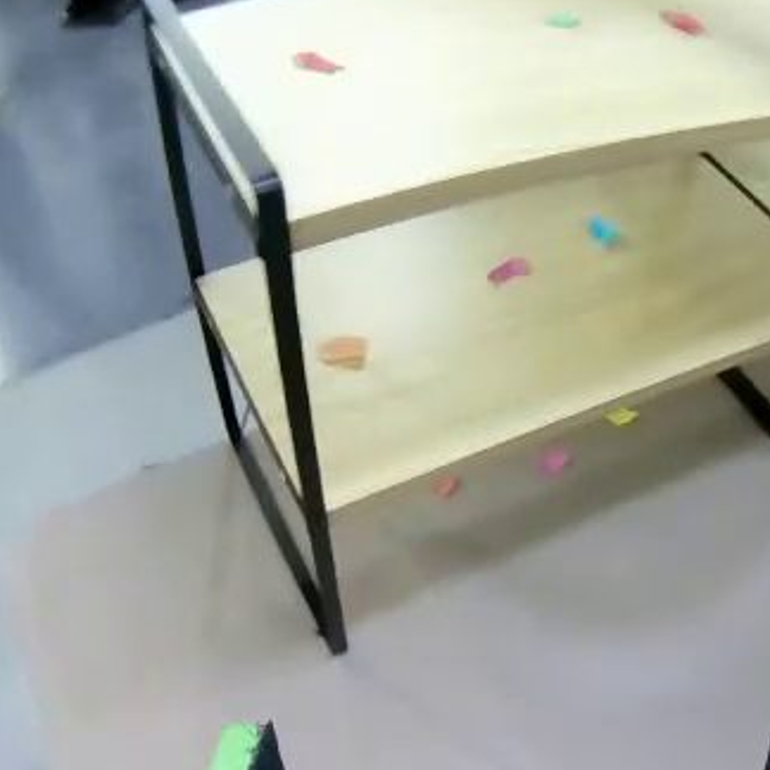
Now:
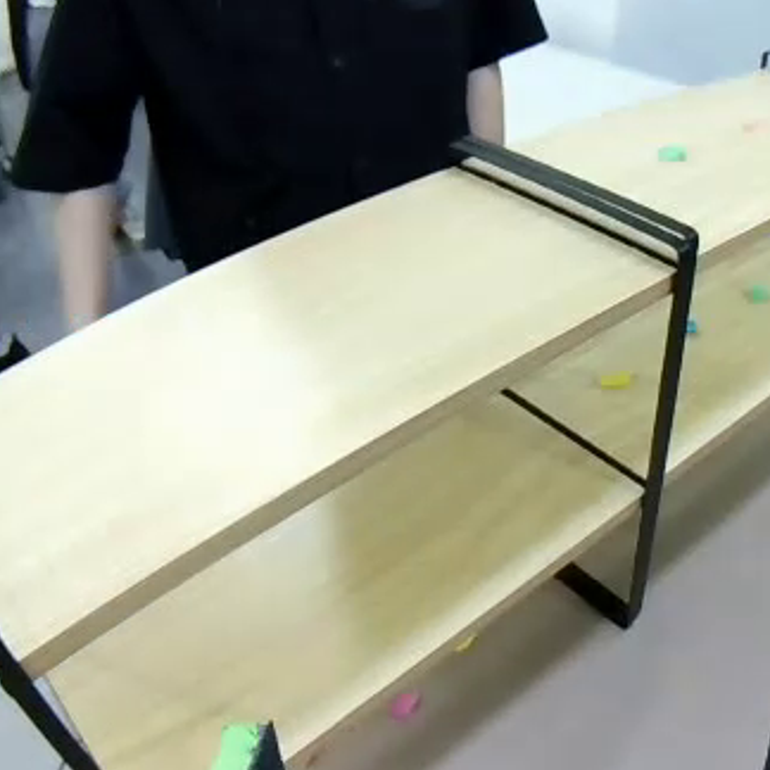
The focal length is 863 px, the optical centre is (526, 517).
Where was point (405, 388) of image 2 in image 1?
[719, 98]
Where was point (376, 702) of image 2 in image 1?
[567, 424]
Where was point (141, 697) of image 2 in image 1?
[316, 364]
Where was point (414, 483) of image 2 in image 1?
[634, 235]
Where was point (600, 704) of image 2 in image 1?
[745, 512]
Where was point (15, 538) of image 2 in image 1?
[284, 120]
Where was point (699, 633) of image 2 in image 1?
out of view
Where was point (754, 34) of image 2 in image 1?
out of view
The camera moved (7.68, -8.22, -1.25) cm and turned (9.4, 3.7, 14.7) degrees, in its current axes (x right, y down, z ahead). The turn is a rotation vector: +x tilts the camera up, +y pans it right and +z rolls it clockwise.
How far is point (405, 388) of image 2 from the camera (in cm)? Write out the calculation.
In image 1: (719, 98)
Lens distortion: too large to triangulate
Depth by eye ≈ 39.4 cm
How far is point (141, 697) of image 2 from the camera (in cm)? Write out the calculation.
In image 1: (316, 364)
Lens distortion: too large to triangulate
Depth by eye ≈ 48.1 cm
